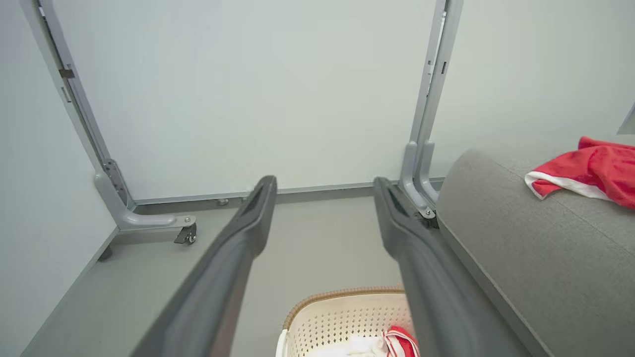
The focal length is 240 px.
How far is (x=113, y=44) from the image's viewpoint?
1.884 feet

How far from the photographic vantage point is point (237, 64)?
25.42 inches

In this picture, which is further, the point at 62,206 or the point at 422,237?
the point at 62,206

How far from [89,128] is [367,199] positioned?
887mm

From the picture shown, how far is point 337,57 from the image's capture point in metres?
0.678

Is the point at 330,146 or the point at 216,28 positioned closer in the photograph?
the point at 216,28

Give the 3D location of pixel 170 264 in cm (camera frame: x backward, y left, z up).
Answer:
(-67.7, 41.5, -26.4)

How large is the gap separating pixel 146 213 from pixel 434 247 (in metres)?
0.986

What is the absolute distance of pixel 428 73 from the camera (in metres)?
0.742

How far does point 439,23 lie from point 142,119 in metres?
0.880

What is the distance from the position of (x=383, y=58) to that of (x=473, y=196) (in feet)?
1.445

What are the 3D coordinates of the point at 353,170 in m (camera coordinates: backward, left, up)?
(-0.868, -0.128, 0.002)

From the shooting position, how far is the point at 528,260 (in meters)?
0.422

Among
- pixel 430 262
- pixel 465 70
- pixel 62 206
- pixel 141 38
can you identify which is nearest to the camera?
pixel 430 262

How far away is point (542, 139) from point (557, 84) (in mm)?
453

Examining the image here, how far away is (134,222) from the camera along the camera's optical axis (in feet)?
2.232

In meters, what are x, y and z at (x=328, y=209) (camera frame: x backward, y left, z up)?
(-0.885, -0.039, -0.140)

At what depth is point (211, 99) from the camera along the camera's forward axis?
26.64 inches

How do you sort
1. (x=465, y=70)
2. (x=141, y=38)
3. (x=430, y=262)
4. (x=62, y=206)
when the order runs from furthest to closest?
(x=465, y=70) > (x=141, y=38) > (x=62, y=206) > (x=430, y=262)

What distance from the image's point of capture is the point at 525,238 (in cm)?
42.8

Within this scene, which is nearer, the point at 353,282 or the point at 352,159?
the point at 353,282

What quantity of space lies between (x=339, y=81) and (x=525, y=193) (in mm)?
517

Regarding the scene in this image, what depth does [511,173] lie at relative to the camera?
491mm
